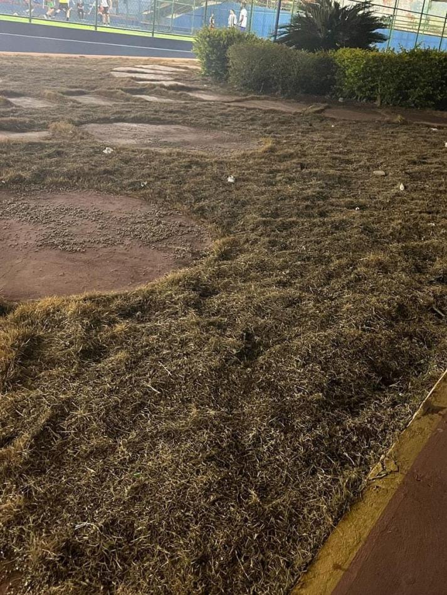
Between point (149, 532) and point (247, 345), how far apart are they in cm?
114

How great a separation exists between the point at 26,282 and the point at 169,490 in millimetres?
1843

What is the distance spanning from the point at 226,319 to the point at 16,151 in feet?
13.2

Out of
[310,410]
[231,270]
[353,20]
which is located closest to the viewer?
[310,410]

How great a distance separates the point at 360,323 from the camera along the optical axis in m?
2.75

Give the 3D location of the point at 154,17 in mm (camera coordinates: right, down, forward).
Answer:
(-3267, -13262, 22969)

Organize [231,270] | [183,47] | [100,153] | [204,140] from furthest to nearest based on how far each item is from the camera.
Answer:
[183,47] → [204,140] → [100,153] → [231,270]

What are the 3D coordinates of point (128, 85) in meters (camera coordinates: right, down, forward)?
(-2.05, -4.56, 10.41)

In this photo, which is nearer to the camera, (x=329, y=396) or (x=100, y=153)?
(x=329, y=396)

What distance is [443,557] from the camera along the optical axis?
162 cm

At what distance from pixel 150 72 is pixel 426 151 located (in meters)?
9.19

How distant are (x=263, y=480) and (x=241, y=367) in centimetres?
65

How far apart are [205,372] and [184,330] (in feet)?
1.22

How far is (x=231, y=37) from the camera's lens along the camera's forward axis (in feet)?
43.2

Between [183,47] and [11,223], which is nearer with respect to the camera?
[11,223]

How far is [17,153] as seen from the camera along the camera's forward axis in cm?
533

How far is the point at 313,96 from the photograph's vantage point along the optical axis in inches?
447

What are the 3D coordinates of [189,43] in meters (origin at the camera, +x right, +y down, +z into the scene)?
(-1.70, -12.80, 24.41)

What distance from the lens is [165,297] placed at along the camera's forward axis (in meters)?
2.89

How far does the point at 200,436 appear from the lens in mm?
1941

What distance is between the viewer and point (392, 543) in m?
1.65

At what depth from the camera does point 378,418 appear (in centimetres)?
212

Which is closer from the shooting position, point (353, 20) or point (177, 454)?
point (177, 454)
